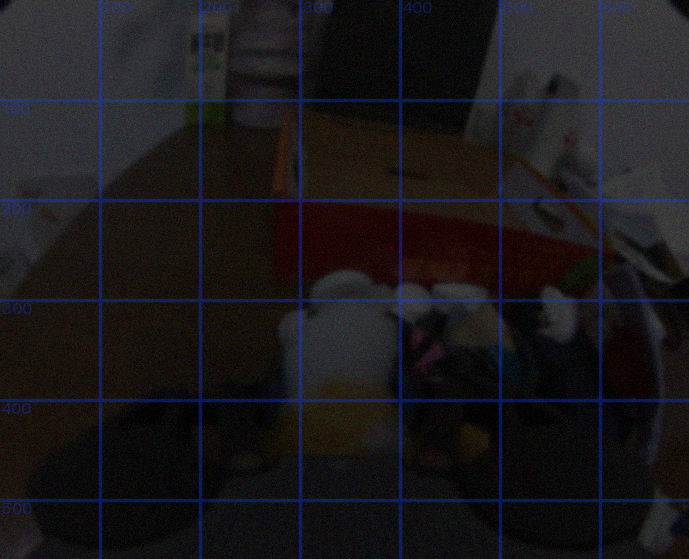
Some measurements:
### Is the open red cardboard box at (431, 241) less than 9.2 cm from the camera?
No

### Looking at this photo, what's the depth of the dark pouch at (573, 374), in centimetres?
17.5 cm

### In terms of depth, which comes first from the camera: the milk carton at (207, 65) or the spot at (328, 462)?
The spot at (328, 462)

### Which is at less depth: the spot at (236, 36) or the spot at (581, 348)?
The spot at (581, 348)

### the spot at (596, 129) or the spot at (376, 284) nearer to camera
The spot at (376, 284)

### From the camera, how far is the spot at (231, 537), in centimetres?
3.7 cm

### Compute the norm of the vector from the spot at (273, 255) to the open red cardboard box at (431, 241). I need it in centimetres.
10.7 cm

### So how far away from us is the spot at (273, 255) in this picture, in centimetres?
21.0 cm

